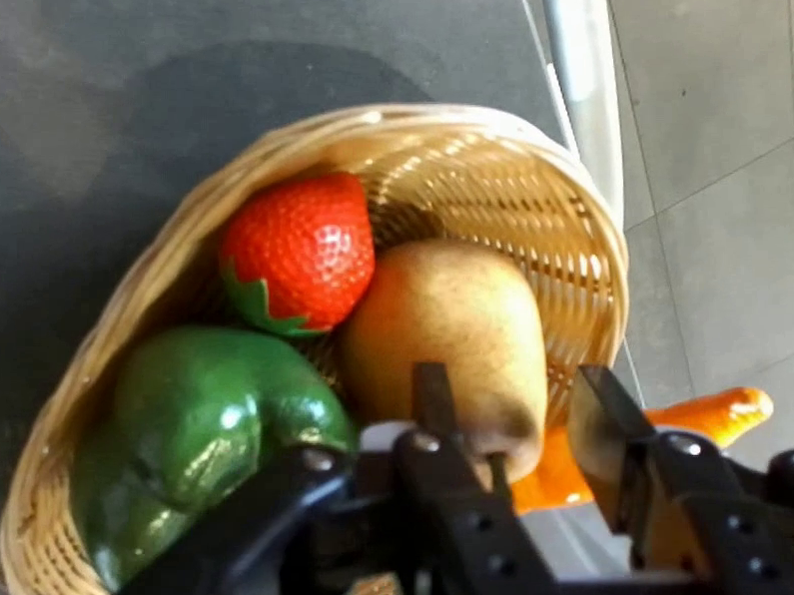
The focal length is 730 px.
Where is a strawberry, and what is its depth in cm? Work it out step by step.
Location: (305, 248)
Edge pixels: (220, 272), (374, 245)
Size in pixels = sqrt((374 - 220)^2 + (272 - 245)^2) = 156 px
Real size ≈ 4.2 cm
Distance = focal length * real size / size in pixels = 730 * 4.2 / 156 = 19.7 cm
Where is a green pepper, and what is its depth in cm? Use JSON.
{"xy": [195, 428], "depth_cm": 17.5}
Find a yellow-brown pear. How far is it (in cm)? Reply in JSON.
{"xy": [448, 313], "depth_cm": 19.6}
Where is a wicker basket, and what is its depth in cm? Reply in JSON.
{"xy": [575, 229], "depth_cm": 20.5}
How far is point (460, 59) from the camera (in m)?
0.225
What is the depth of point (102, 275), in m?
0.234
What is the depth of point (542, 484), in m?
0.219
